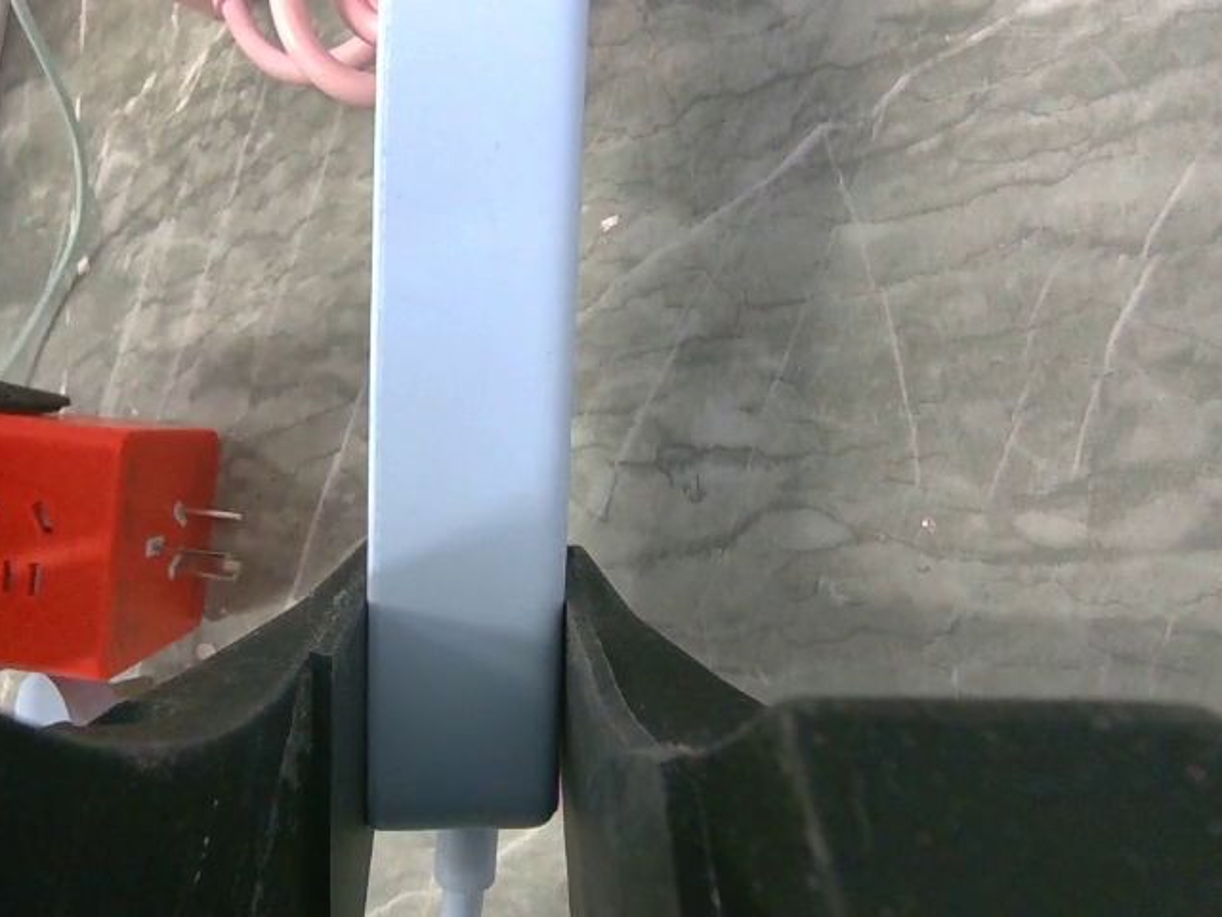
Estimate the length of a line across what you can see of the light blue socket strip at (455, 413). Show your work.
Real size ~ 2.7 cm
Endpoints: (371, 411), (570, 417)
Size in pixels = sqrt((570 - 371)**2 + (417 - 411)**2) = 199 px
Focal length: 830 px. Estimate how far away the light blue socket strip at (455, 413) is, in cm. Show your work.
Distance = focal length * real size / size in pixels = 830 * 2.7 / 199 = 11.3 cm
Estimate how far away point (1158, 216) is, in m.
0.128
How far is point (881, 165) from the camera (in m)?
0.150
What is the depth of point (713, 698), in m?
0.079
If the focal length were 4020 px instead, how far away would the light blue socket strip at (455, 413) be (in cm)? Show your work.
Distance = focal length * real size / size in pixels = 4020 * 2.7 / 199 = 54.5 cm
